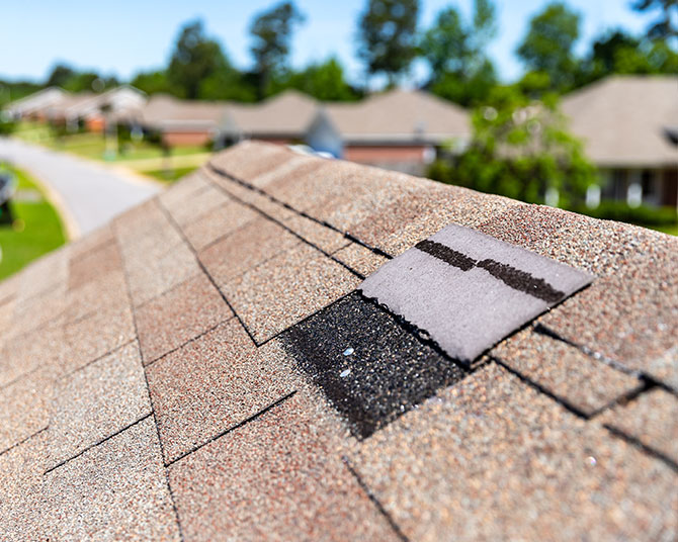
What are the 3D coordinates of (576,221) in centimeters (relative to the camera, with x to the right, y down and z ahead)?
(122, -25, 324)

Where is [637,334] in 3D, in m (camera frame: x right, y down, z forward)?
(1.08, 0.23, 2.28)

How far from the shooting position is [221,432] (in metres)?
2.83

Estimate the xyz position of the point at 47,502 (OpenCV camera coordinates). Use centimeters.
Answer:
(-133, 106, 288)

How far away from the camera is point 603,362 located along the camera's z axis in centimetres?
223

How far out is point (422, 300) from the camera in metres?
3.11

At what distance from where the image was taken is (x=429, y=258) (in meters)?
3.49

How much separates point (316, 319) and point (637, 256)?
5.41 ft

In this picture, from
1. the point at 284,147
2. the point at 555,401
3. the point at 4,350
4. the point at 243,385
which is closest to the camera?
the point at 555,401

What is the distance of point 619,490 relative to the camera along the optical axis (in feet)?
5.81

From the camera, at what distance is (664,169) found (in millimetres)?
28484

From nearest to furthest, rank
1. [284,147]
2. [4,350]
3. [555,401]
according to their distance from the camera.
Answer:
[555,401]
[4,350]
[284,147]

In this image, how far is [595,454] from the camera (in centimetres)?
192

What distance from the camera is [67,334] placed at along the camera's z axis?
5051mm

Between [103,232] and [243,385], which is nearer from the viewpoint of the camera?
[243,385]

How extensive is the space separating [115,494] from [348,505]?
3.80 ft

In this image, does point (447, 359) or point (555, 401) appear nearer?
point (555, 401)

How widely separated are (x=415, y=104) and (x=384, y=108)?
2.34 metres

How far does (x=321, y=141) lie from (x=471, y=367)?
42.8 m

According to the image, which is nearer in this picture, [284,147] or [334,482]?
[334,482]

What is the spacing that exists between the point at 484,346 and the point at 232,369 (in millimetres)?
1394

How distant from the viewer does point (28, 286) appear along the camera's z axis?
7500 mm

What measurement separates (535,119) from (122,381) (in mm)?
21767
